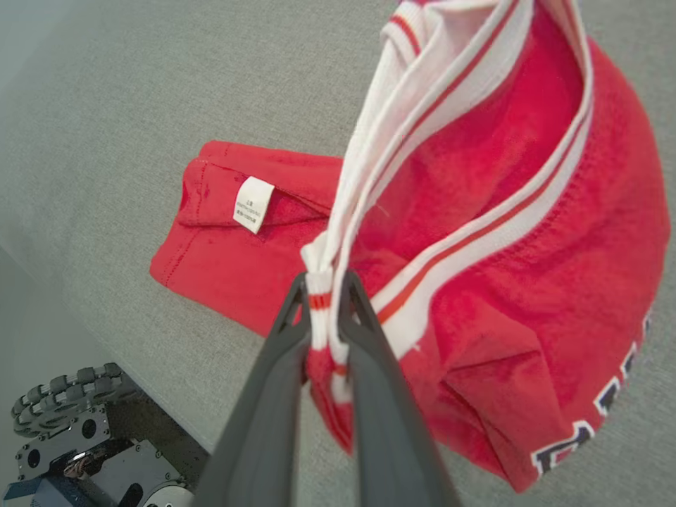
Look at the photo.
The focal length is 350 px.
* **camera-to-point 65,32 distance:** 38.3 cm
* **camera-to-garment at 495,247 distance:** 14.5 cm
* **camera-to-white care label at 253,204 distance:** 20.9 cm
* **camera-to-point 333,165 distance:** 22.3 cm
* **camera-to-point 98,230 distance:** 27.7 cm
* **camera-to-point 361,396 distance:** 6.6 cm
